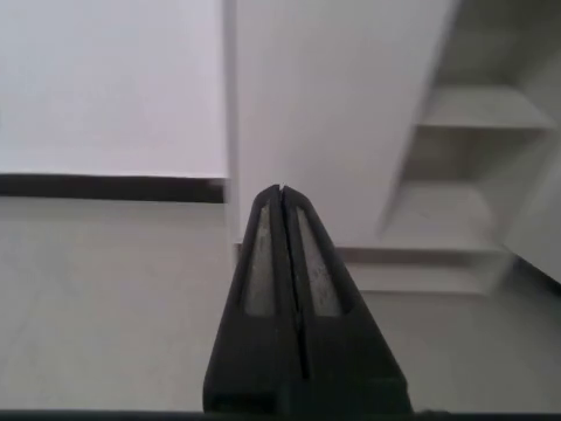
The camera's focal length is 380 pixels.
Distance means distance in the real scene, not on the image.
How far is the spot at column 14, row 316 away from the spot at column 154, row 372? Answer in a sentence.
The segment joining the spot at column 14, row 316 and the spot at column 154, row 372 has a length of 264 mm.
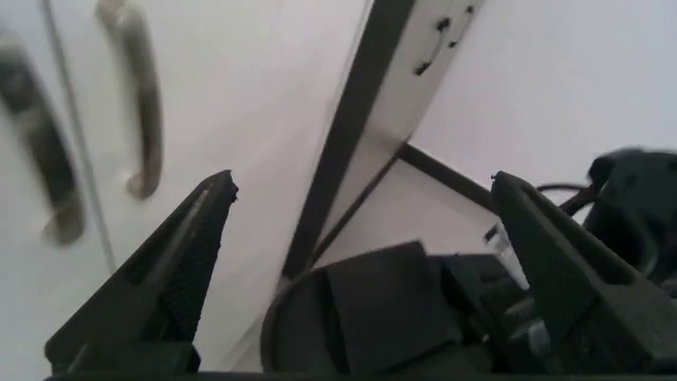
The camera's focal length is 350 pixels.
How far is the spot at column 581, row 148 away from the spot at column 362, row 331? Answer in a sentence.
The segment joining the spot at column 581, row 148 and the spot at column 362, row 331 has a length of 1326 mm.
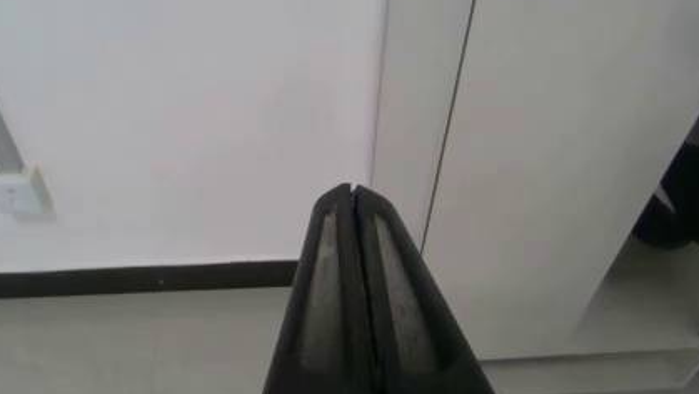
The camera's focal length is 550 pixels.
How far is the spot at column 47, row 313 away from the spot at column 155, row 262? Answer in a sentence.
The segment joining the spot at column 47, row 313 and the spot at column 155, row 262 has a length of 195 mm.
